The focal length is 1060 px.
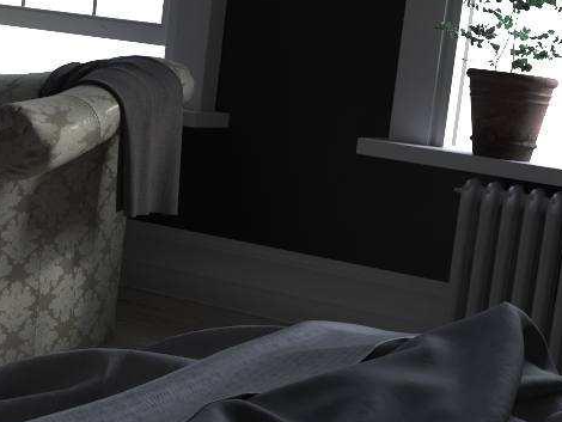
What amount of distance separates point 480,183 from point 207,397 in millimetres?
2814

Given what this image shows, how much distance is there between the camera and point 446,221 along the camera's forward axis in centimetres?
456

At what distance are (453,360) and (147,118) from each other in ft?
7.66

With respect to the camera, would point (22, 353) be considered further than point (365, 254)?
No

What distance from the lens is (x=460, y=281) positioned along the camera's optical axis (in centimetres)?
418

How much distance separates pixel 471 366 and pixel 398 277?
308 centimetres

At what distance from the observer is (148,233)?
5.23 metres

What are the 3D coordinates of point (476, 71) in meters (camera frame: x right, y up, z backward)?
(0.77, 0.55, -4.13)

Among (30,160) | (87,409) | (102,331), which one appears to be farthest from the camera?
(102,331)

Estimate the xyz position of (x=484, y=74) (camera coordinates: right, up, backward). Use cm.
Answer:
(80, 53, -408)

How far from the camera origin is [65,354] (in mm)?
1657

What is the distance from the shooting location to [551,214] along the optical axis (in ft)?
13.0

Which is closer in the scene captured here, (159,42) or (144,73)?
(144,73)

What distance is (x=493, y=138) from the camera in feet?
13.6

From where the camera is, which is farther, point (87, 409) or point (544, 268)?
point (544, 268)

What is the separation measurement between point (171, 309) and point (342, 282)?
800 millimetres

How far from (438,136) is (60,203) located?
1.59 m

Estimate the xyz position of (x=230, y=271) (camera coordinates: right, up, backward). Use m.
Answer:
(-0.23, -0.29, -5.04)

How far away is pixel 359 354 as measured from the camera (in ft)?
5.67

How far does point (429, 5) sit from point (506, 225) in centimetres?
101

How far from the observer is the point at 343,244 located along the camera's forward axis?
4.79 m

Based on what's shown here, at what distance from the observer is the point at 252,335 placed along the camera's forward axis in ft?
6.37

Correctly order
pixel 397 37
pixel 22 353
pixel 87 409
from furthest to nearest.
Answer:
pixel 397 37
pixel 22 353
pixel 87 409
